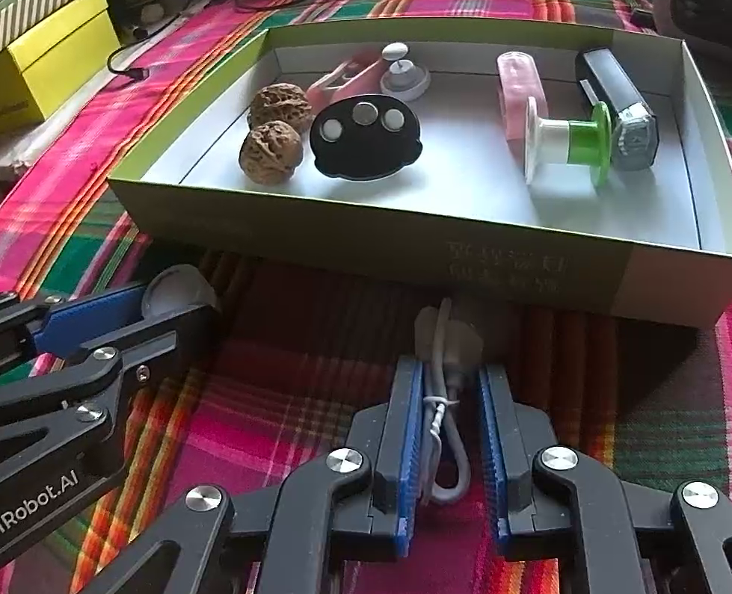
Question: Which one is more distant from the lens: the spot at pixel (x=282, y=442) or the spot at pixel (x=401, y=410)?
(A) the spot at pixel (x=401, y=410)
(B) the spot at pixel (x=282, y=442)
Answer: B

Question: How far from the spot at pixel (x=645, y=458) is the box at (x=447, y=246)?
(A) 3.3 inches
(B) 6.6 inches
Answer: A

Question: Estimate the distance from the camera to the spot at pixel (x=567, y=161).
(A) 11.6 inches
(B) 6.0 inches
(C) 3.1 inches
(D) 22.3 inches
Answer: B

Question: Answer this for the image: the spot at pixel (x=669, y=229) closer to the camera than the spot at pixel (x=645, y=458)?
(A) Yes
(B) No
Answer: B

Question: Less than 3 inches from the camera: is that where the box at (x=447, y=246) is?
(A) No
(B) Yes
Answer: A

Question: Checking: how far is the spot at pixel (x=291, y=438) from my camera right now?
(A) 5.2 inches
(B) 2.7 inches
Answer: A

